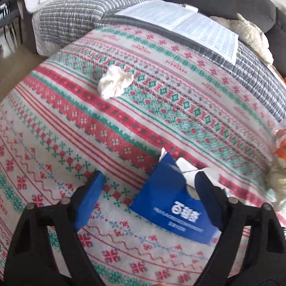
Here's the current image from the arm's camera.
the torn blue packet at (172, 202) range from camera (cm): 10
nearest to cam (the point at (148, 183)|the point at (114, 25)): point at (148, 183)
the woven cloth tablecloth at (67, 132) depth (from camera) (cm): 12
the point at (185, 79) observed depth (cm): 19
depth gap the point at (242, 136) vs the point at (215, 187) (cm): 9
